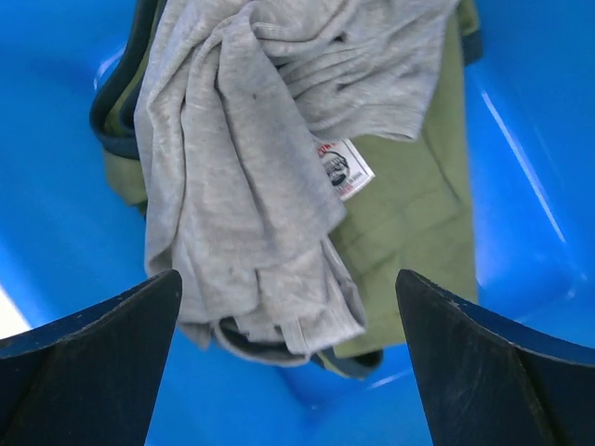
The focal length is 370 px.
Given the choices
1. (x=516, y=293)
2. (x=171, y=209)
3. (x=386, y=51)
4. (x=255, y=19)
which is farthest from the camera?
(x=516, y=293)

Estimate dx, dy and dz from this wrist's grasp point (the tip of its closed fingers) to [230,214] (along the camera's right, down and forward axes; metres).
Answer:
(-0.032, -0.026, 0.045)

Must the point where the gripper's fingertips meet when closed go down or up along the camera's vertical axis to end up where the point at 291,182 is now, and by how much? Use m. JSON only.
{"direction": "up", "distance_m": 0.043}

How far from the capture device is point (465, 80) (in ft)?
0.76

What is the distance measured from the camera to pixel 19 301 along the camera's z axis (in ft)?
0.56

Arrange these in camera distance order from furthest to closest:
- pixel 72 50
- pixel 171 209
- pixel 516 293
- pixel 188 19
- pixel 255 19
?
pixel 516 293
pixel 72 50
pixel 171 209
pixel 188 19
pixel 255 19

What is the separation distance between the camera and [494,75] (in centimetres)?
22.8

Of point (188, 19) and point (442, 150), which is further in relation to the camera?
point (442, 150)

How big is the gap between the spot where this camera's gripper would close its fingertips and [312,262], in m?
0.07

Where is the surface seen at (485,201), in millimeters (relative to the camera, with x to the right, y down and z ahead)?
(130, -17, 249)

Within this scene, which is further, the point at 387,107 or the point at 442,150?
the point at 442,150

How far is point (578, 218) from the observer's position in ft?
0.79

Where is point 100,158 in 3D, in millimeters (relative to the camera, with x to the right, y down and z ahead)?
(-135, -46, 248)

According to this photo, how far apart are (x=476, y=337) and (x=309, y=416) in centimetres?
25.6

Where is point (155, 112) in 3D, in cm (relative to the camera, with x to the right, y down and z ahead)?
(-7.4, -5.9, 18.9)

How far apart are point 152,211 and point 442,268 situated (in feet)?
0.65

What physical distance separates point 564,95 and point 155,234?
0.811 feet

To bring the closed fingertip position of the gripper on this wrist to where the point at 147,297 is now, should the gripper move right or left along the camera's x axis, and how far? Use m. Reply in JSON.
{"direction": "left", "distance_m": 0.043}

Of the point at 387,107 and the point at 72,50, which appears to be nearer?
the point at 387,107

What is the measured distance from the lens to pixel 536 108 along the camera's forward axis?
0.22m

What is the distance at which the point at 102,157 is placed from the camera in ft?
0.82

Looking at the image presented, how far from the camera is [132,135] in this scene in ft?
0.79

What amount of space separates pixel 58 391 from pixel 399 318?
22.4 centimetres

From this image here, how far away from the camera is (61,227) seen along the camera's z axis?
0.20 metres

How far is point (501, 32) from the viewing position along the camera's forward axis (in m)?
0.21

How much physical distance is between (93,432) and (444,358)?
92 mm
